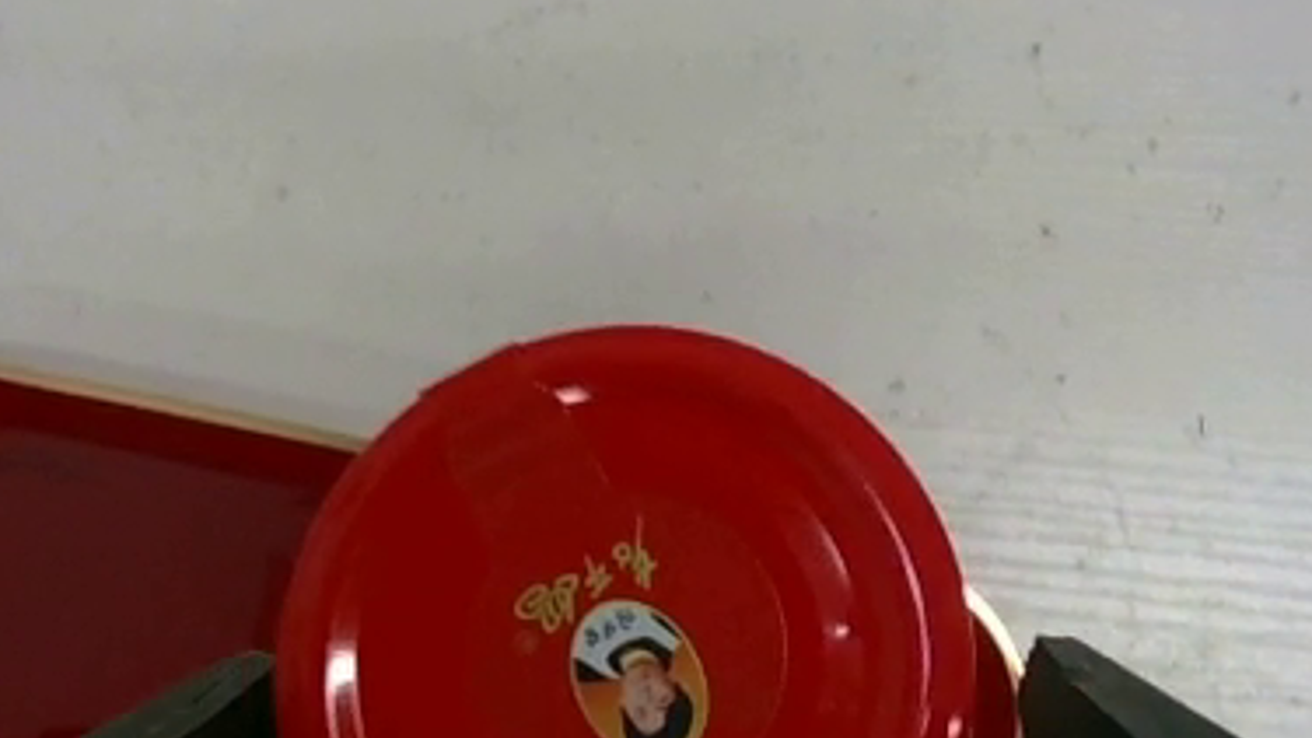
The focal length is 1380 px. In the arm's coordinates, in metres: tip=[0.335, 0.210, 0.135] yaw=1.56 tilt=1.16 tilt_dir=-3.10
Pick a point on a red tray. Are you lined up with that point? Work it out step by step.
Red tray: at (22, 550)
Where the gripper would land, going straight down: (656, 679)
Offset right in the image ≈ -0.149 m
Offset up in the image ≈ 0.048 m
Image right, in the arm's axes = (cos(yaw), sin(yaw)) = (cos(1.56), sin(1.56)) = (0.011, 1.000)
Image up, in the arm's axes = (-sin(yaw), cos(yaw)) = (-1.000, 0.011)
Move = offset right · image right + offset up · image up = -0.149 · (0.011, 1.000) + 0.048 · (-1.000, 0.011) = (-0.050, -0.148) m
Target = tip + move = (0.335, 0.210) + (-0.050, -0.148) = (0.285, 0.062) m
Distance to move = √((-0.050)² + (-0.148)²) = 0.156 m
Lined up (within 0.02 m)? 0.156 ≥ 0.02, so no
